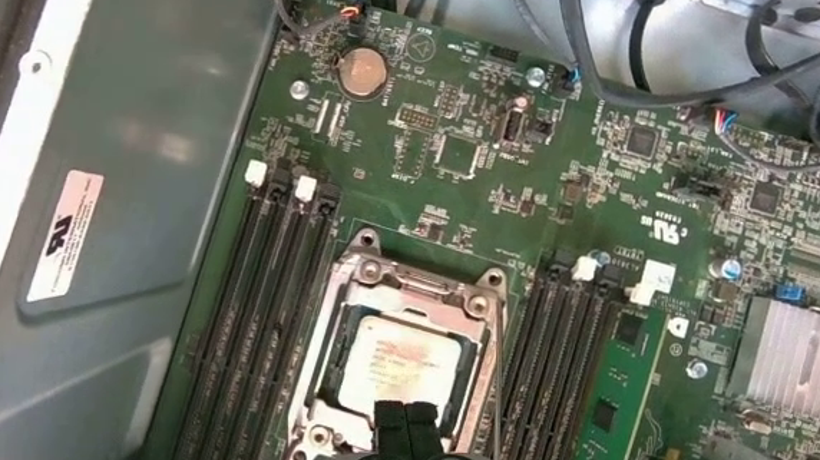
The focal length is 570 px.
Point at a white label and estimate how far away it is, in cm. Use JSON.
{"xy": [68, 238], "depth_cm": 13.0}
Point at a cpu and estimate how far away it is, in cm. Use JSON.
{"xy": [397, 360], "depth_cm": 22.8}
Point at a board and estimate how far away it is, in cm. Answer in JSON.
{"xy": [490, 131], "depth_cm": 24.2}
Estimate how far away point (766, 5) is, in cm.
23.7
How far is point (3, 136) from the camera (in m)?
0.090
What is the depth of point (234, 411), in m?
0.233
